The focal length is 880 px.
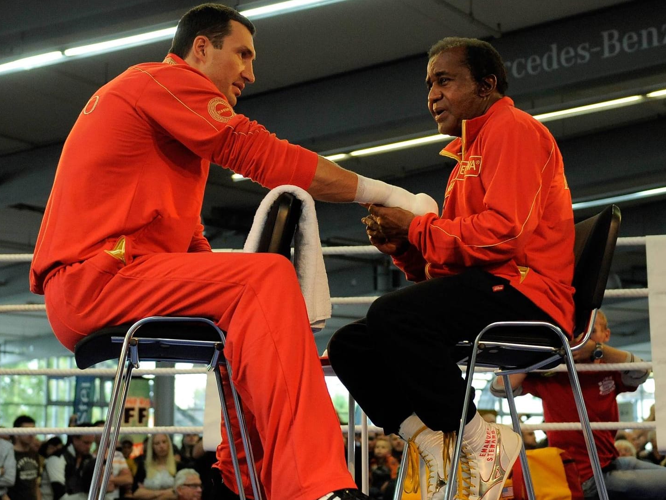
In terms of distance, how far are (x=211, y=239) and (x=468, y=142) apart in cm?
982

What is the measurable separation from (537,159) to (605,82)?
14.1 ft

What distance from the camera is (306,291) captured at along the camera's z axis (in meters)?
1.78

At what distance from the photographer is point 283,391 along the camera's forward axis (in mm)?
1452

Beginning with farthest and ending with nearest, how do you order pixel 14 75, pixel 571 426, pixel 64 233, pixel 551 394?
pixel 14 75 → pixel 551 394 → pixel 571 426 → pixel 64 233

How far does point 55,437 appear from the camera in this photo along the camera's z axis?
7.84 metres

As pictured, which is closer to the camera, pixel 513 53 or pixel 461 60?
pixel 461 60

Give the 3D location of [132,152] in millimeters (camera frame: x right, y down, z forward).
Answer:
(-398, -193, 1766)

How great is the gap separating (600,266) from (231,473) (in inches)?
42.2

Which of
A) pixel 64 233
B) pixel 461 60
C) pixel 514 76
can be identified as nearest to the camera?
pixel 64 233

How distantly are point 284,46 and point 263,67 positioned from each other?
41 centimetres

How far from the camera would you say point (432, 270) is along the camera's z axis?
6.54ft

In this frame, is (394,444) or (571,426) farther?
(394,444)

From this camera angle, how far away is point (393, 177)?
398 inches

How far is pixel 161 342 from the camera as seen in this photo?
1615mm

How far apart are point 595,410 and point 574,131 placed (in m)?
5.63

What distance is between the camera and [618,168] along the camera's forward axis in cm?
823

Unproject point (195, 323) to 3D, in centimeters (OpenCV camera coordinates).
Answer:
(-25, 13, 162)

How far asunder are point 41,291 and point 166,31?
3.56m

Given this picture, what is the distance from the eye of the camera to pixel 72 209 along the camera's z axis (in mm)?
1718

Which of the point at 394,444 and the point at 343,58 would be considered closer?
the point at 343,58

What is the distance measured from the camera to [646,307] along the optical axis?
55.4 ft

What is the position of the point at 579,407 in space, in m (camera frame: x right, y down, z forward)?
(0.50, 0.32, 1.78)
